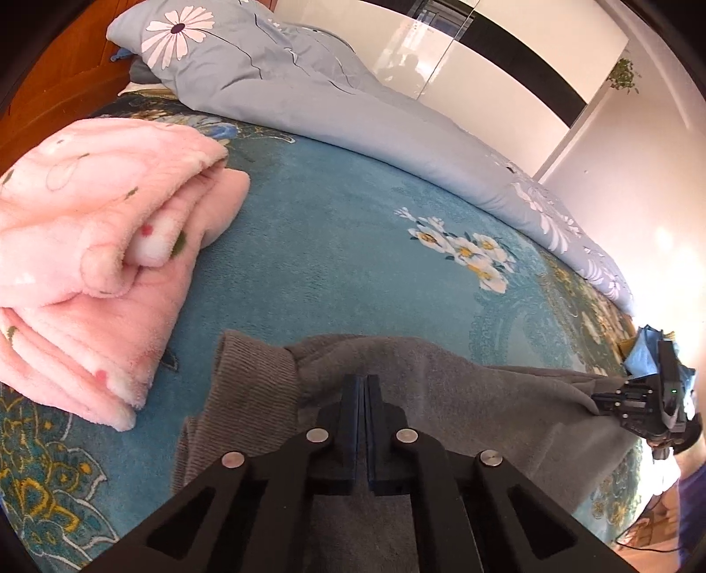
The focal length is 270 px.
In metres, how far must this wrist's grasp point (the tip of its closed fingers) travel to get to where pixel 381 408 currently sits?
0.04

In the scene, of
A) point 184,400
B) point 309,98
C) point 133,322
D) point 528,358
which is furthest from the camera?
point 309,98

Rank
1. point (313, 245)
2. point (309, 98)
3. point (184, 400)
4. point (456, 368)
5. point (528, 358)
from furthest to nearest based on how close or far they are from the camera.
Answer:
point (309, 98) > point (528, 358) > point (313, 245) > point (456, 368) > point (184, 400)

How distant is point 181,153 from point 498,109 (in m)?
1.88

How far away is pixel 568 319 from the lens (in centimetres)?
39.5

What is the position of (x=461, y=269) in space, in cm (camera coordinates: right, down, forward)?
(13.4, -5.4, 33.0)

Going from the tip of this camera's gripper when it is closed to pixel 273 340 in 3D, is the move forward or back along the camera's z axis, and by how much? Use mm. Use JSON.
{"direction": "forward", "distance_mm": 45}

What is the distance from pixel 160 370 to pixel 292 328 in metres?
0.10

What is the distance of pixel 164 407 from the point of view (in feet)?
0.39

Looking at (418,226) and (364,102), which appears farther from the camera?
(364,102)

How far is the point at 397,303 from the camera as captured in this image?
0.25 m

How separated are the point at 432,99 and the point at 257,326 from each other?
174.1 cm

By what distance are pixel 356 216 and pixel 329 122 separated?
0.754 feet

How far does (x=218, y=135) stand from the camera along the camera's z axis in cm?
31.1

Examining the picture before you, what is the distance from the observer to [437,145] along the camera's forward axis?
473 mm

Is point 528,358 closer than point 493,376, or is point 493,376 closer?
point 493,376

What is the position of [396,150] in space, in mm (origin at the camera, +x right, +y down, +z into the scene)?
(68, -283, 417)

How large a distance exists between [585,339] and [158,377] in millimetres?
627

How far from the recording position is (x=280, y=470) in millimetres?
61

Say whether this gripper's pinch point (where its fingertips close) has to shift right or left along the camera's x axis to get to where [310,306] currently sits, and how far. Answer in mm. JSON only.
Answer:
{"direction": "left", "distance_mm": 36}

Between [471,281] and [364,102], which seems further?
[364,102]

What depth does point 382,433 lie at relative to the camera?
0.08 m

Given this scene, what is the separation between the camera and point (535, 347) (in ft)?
0.98

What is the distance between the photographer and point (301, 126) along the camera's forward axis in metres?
0.37

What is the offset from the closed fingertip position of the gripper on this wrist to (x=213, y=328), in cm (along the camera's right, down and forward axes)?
(-9.5, -2.3, 3.1)

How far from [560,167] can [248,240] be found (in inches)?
147.38

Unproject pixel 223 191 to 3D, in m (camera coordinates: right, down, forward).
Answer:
(-0.108, -0.096, 0.183)
